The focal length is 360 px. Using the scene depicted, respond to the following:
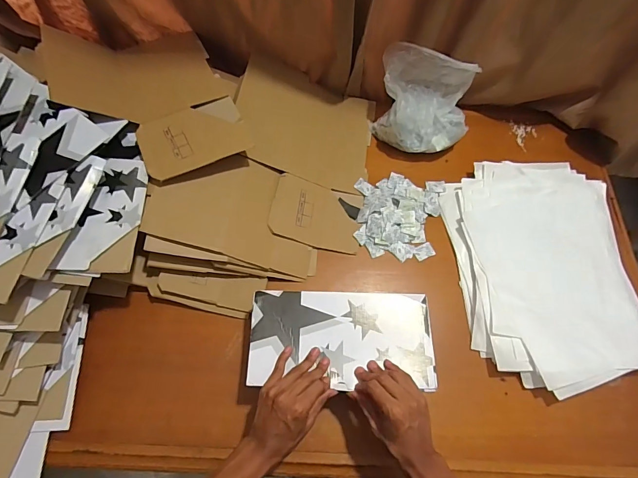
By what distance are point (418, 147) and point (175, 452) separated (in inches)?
29.33

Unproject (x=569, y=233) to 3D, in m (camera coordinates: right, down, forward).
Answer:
(0.490, -0.011, 0.715)

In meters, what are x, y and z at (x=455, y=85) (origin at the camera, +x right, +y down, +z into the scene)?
(0.301, -0.339, 0.805)

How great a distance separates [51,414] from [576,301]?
36.95 inches

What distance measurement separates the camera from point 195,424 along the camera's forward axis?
61.9cm

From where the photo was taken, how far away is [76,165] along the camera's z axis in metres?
0.570

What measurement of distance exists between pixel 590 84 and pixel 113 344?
1.100 m

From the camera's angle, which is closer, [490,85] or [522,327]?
[522,327]

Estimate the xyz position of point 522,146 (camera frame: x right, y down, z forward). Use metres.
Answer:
(0.483, -0.221, 0.865)

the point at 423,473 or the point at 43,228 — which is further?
the point at 43,228

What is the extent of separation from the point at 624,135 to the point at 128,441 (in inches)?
43.72

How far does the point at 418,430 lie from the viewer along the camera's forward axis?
0.475 metres

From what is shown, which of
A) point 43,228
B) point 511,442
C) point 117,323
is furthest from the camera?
point 117,323

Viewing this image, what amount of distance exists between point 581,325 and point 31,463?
0.955m

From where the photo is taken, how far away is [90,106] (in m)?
0.626

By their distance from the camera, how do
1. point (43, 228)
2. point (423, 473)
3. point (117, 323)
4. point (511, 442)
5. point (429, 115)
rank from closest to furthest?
point (423, 473) < point (43, 228) < point (511, 442) < point (117, 323) < point (429, 115)

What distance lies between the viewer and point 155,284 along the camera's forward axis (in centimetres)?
66.8

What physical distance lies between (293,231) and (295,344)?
23.6cm

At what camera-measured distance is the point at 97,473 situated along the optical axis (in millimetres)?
1250

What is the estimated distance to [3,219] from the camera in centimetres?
52.5

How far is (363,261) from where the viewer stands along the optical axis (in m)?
0.732

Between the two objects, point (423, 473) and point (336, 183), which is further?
point (336, 183)

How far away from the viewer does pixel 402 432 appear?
1.528 feet
